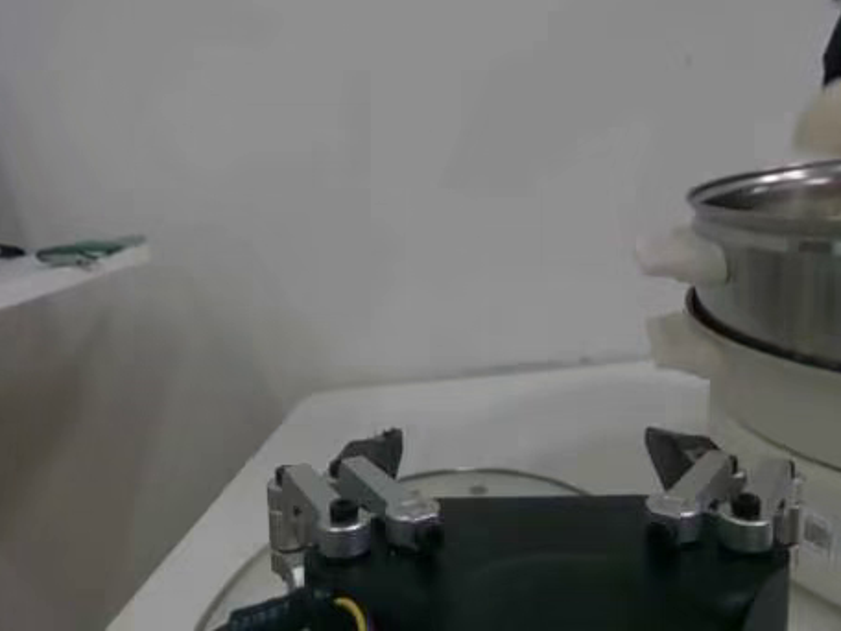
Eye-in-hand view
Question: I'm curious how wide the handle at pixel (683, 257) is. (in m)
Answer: Around 0.051 m, I'd say.

